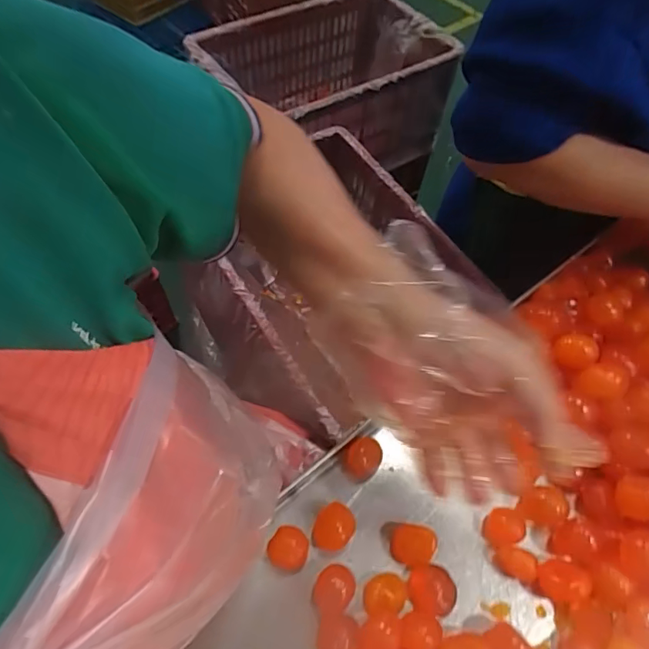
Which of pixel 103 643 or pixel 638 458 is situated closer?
pixel 103 643

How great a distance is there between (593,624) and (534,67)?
1.388ft

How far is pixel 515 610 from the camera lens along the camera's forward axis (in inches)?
14.07

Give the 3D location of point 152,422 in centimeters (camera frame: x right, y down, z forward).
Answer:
(-8.3, 4.7, 23.3)

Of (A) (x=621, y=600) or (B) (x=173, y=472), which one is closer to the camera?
(B) (x=173, y=472)

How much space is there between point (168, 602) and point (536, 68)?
446 millimetres

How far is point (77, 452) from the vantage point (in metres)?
0.20

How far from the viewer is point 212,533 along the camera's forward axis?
248mm

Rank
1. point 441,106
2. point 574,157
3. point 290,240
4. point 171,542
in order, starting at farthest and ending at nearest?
1. point 441,106
2. point 574,157
3. point 290,240
4. point 171,542

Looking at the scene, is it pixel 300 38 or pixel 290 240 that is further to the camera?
pixel 300 38

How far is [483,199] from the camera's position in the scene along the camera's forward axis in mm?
635

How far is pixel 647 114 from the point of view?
0.39 metres

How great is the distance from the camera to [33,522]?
18.3 cm

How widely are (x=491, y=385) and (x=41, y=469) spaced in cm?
19.7

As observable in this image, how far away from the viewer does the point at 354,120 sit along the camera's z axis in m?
0.92

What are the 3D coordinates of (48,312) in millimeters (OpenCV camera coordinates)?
(-110, -5, 193)

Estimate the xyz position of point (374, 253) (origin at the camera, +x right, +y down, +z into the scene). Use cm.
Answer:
(2.8, -4.0, 27.6)

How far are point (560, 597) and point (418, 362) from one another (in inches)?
9.49

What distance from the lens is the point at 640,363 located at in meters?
0.43

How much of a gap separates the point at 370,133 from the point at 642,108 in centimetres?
67.3

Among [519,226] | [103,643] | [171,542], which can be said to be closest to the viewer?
[103,643]

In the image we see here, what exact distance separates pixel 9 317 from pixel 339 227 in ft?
0.58

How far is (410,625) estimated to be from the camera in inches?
13.30
